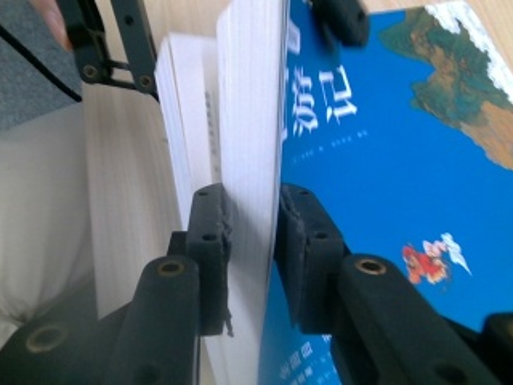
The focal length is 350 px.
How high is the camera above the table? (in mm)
242 millimeters
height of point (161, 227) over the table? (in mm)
0 millimeters
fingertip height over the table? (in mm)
132 millimeters
